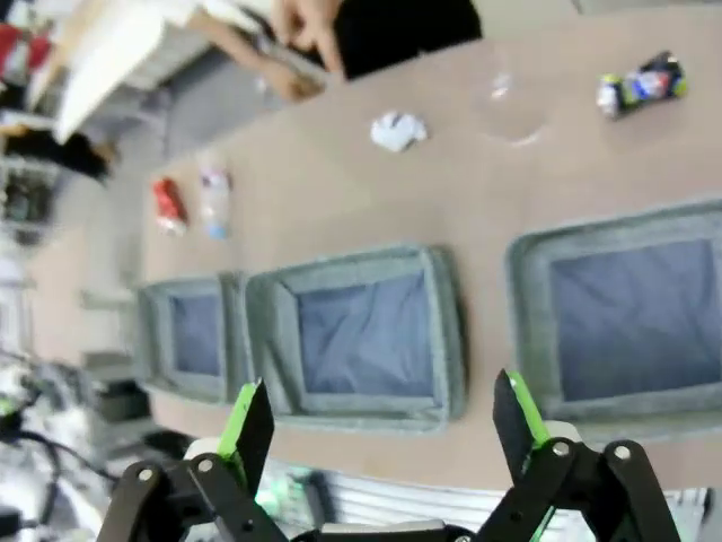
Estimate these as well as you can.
What is the true length of the crumpled white paper ball, not its size in pixels? Reply in plain English. -> 3.0 inches.
Using depth, how far is the crumpled white paper ball at column 397, row 129 from the dark multicoloured crushed can at column 643, row 85? Reply in plain English. -> Close to 12.4 inches.
